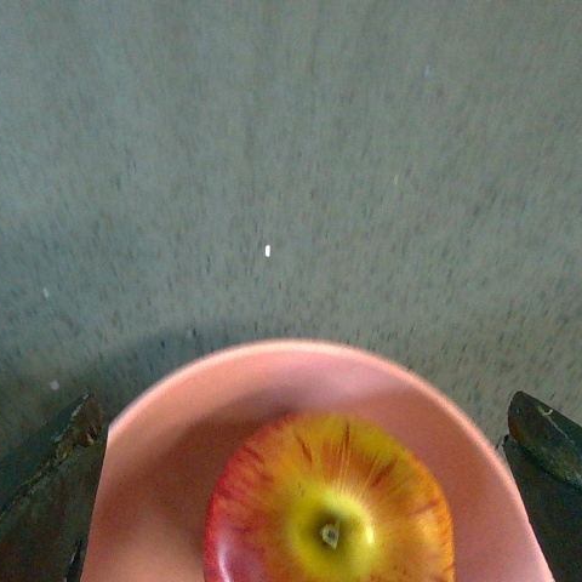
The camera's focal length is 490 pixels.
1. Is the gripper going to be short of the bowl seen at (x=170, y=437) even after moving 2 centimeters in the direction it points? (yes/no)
yes
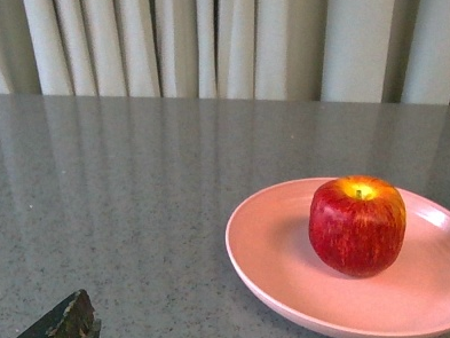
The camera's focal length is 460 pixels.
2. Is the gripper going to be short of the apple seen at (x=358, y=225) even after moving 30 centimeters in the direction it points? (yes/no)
no
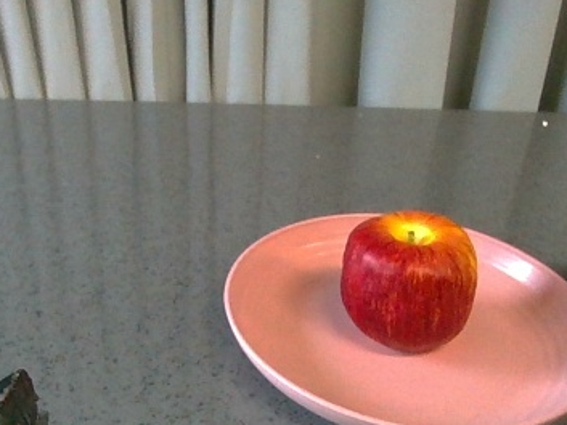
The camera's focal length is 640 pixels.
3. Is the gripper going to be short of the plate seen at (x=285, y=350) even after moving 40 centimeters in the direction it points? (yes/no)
no
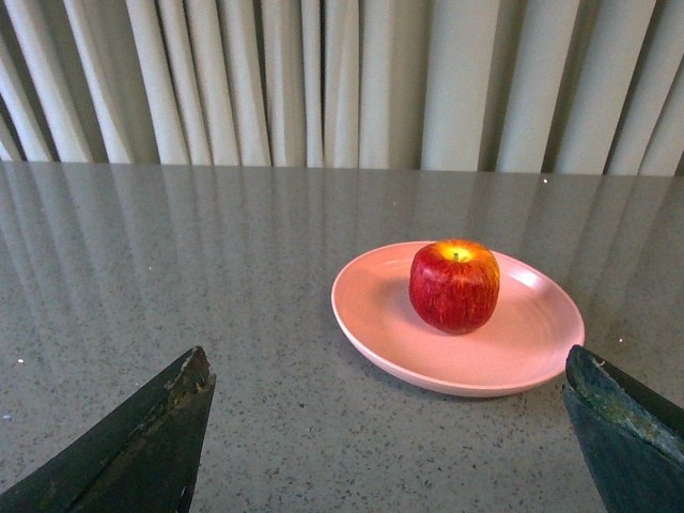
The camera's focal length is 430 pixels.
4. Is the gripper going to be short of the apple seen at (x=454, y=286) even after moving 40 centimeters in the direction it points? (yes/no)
no
